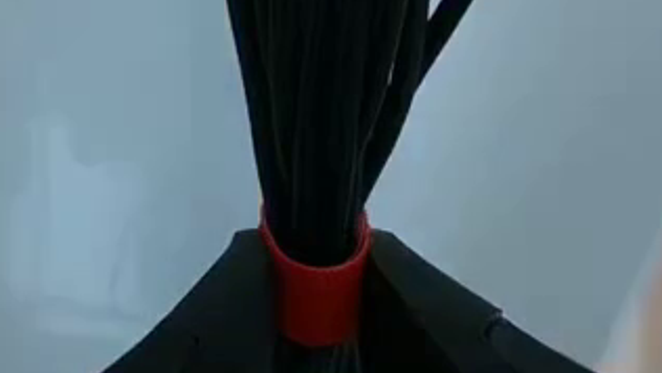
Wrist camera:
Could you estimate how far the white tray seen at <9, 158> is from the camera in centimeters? 16.3cm
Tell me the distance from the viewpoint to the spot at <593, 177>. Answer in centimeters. 23.4cm
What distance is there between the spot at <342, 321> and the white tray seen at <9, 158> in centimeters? 11.0cm
